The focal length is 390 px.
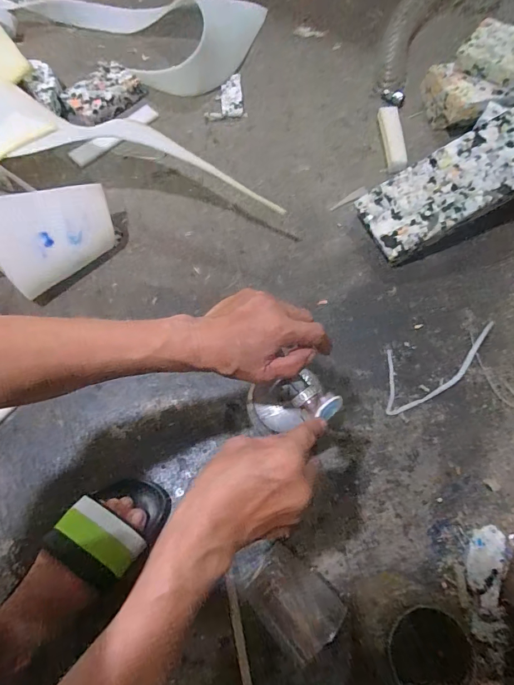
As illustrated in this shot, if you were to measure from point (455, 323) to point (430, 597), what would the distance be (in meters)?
0.39

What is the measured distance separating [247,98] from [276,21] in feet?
0.94

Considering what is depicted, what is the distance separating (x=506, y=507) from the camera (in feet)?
1.71

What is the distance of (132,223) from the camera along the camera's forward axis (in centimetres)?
67.1

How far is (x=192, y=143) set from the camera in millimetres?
783

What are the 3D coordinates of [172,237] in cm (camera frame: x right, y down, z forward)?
(-14.6, -18.1, 67.1)

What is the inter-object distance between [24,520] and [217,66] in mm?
1037

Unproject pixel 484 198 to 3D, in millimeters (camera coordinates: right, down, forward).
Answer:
(355, -225, 611)

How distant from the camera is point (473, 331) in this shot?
24.20 inches

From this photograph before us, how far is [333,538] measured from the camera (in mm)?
509

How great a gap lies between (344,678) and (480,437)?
34.9cm

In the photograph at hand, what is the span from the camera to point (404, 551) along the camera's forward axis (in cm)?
50.4

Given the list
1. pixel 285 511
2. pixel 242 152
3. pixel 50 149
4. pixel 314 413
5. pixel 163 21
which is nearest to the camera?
pixel 285 511

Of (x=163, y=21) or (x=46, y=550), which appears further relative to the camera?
(x=163, y=21)

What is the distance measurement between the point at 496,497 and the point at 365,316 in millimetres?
310

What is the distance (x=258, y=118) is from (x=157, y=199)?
0.30 metres

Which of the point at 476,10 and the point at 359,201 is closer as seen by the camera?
the point at 359,201

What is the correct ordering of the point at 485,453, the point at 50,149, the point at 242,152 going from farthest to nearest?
the point at 242,152, the point at 50,149, the point at 485,453

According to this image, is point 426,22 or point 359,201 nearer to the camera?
point 359,201

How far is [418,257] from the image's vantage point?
662 millimetres

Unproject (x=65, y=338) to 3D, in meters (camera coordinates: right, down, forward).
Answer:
(-0.154, -0.003, 0.316)

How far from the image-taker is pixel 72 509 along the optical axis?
1.605 ft

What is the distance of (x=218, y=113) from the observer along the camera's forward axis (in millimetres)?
809
